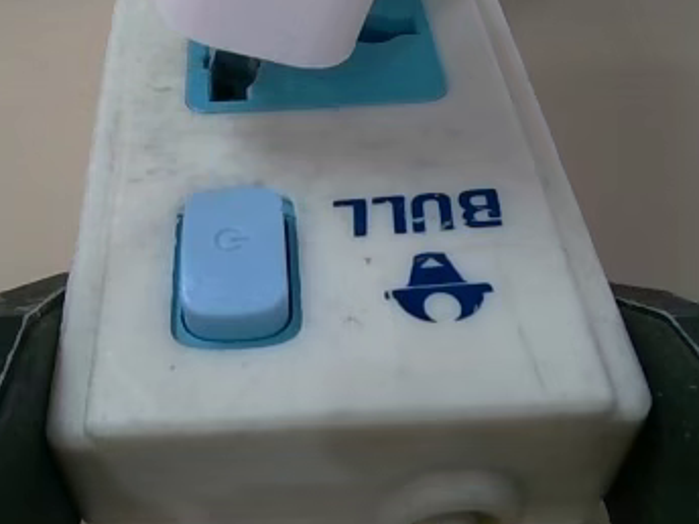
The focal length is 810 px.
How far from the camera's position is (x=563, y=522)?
0.086 meters

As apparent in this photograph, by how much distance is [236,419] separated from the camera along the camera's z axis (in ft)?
0.232

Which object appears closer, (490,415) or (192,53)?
(490,415)

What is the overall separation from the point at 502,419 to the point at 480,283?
1.4cm

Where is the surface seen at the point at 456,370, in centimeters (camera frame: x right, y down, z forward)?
(0.9, 1.0, 7.4)

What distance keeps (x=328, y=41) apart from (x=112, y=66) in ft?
0.111

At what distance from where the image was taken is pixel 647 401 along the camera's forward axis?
0.076 m

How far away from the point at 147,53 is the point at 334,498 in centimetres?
6.0

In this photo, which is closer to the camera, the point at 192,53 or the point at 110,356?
the point at 110,356

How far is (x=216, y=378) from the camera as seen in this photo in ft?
0.239

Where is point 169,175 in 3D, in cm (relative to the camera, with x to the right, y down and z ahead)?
(-2.0, -1.0, 8.8)

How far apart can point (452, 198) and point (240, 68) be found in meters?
0.031

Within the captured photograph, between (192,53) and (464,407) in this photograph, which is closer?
(464,407)

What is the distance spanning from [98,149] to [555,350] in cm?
5.5

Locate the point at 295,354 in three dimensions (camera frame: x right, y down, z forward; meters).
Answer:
(-0.005, 0.009, 0.075)

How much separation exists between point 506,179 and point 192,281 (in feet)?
0.119

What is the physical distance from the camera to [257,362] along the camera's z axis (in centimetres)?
7.4

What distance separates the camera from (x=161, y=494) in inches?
3.00

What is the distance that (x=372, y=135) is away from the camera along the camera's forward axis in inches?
3.66

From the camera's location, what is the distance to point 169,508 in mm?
78

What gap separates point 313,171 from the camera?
0.292 ft
